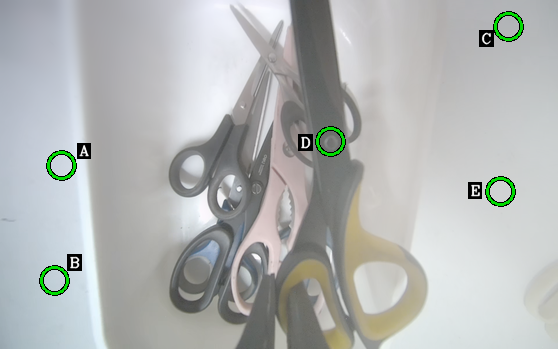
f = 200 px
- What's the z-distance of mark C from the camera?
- 149 mm
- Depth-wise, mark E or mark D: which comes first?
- Mark D
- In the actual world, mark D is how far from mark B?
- 234 mm
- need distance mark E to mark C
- 123 mm
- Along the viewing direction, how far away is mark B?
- 157 mm
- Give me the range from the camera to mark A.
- 143 mm
